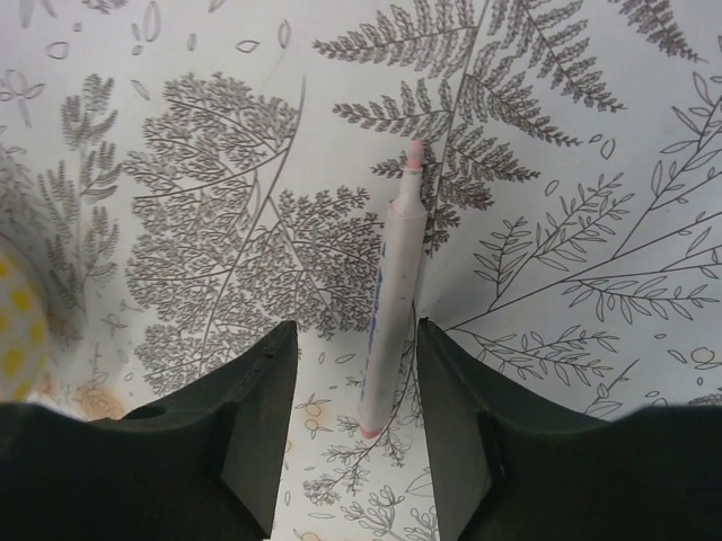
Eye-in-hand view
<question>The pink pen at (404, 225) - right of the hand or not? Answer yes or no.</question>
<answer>yes</answer>
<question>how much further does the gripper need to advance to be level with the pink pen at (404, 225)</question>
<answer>1.7 cm</answer>
